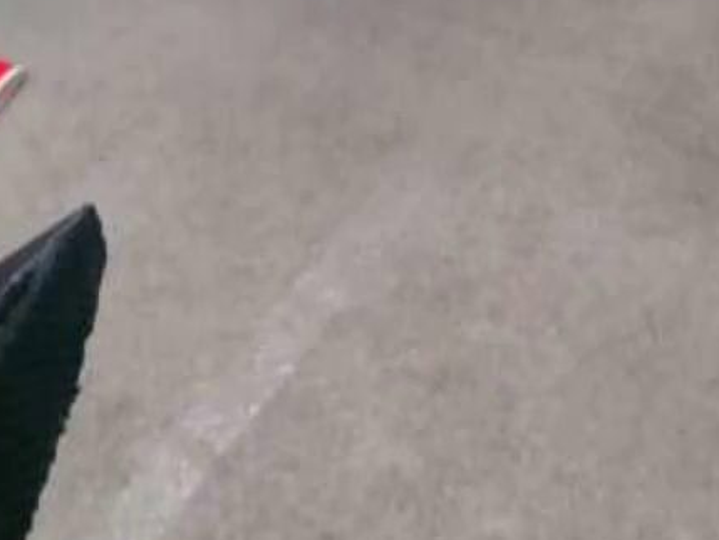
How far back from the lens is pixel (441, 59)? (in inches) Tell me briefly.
Depth: 29.6 inches.
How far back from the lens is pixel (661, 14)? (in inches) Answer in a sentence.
The camera is 29.7 inches from pixel (661, 14).
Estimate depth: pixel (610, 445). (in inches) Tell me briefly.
Depth: 17.0 inches.
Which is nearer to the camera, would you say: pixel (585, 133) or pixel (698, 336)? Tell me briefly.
Pixel (698, 336).
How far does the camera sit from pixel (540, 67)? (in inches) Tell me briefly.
Close to 28.3 inches.
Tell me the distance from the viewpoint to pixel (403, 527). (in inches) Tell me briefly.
Roughly 16.7 inches from the viewpoint.
